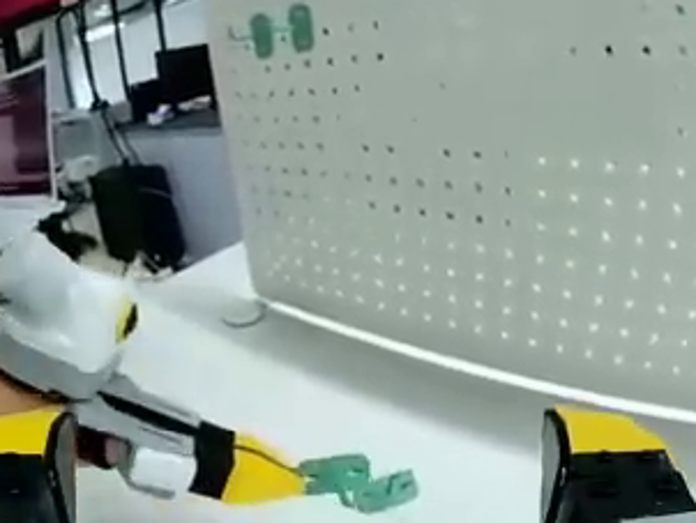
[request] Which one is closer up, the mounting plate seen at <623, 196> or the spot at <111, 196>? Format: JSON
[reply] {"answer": "mounting plate seen at <623, 196>"}
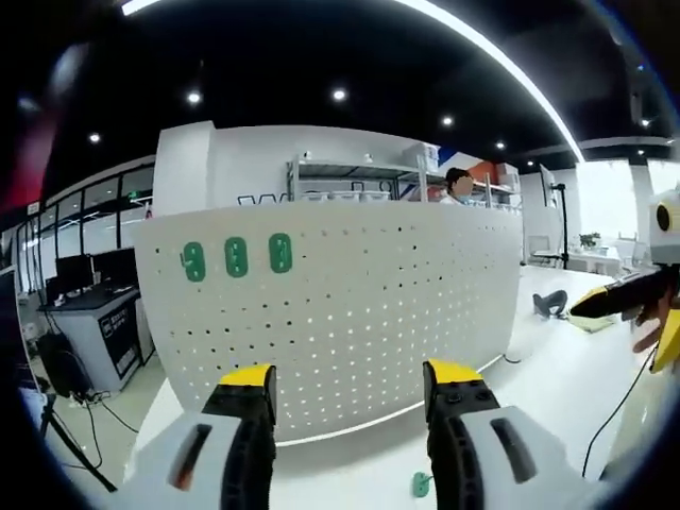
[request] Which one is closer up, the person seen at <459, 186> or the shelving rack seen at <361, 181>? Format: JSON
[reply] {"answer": "person"}
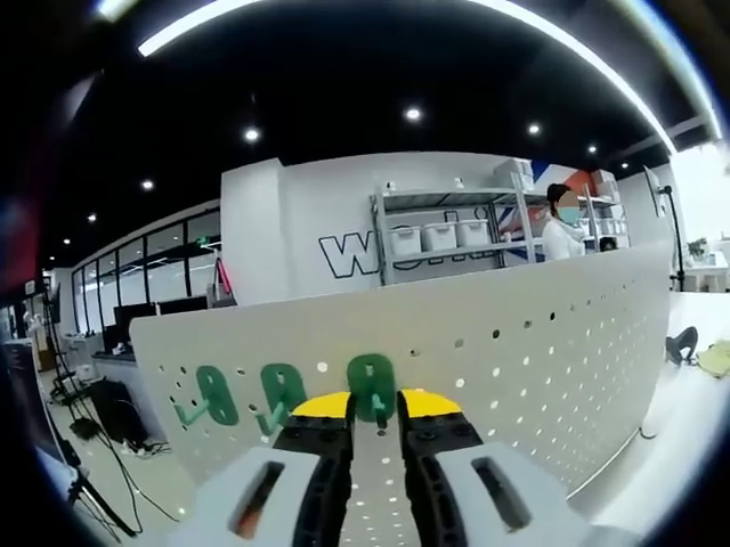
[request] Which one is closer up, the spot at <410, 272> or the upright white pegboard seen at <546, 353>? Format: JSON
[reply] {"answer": "upright white pegboard seen at <546, 353>"}
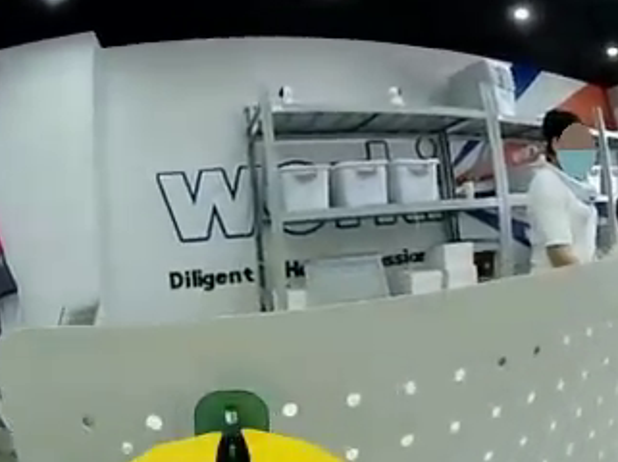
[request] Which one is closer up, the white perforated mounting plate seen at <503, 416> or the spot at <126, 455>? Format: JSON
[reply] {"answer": "spot at <126, 455>"}
